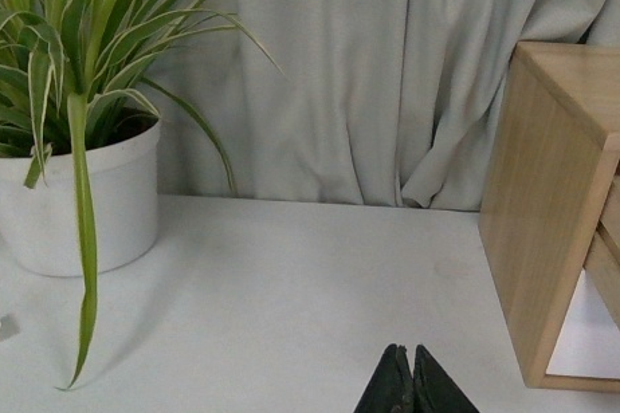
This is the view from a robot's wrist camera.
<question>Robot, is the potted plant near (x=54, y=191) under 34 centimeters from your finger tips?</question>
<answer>nope</answer>
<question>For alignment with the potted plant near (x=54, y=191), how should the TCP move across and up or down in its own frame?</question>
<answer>left by 26.2 centimeters, then down by 10.4 centimeters</answer>
